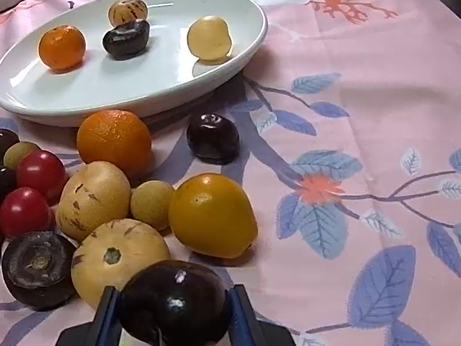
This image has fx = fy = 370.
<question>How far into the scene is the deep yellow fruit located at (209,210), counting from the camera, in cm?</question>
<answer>Roughly 16.0 centimetres.</answer>
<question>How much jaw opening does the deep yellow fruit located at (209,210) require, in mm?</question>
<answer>41 millimetres wide.</answer>
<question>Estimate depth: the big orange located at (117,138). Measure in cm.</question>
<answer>I'd say 20.1 centimetres.</answer>
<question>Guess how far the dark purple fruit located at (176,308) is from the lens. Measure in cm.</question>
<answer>Around 9.8 centimetres.</answer>
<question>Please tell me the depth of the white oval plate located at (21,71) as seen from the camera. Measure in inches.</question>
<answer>Roughly 12.9 inches from the viewpoint.</answer>
